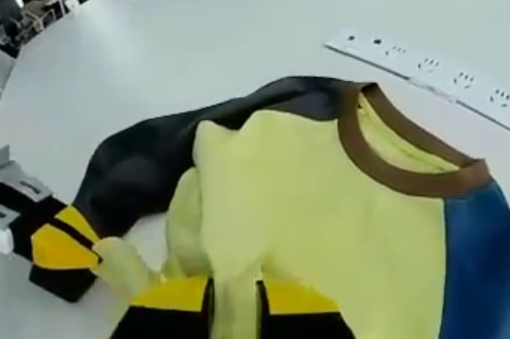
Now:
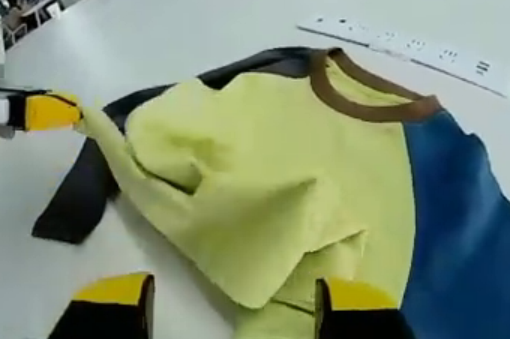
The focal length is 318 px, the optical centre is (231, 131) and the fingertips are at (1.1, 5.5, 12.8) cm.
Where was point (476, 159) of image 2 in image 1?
out of view
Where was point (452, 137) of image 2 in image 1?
[499, 220]
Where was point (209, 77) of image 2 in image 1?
[226, 111]
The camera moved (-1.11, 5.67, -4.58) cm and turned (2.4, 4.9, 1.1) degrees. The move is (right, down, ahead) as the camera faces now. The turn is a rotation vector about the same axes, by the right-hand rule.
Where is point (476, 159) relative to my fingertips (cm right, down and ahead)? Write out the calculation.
Match in image 1: out of view, so can't triangulate
Estimated depth ≈ 18.0 cm
Right of the camera ≈ 17.8 cm
Down from the camera ≈ 2.0 cm
From the fingertips = (right, down, depth) - fingertips = (17.8, 2.0, 18.0) - (1.1, 5.5, 12.8) = (16.7, -3.5, 5.2) cm
Is that point where the fingertips would close? no
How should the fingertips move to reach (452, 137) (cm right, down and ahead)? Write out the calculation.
Match in image 1: (499, 220)
Lens distortion: too large to triangulate
Estimated depth ≈ 21.0 cm
Right of the camera ≈ 17.7 cm
Down from the camera ≈ 0.4 cm
From the fingertips = (right, down, depth) - fingertips = (17.7, 0.4, 21.0) - (1.1, 5.5, 12.8) = (16.6, -5.1, 8.2) cm
Is that point where the fingertips would close? no
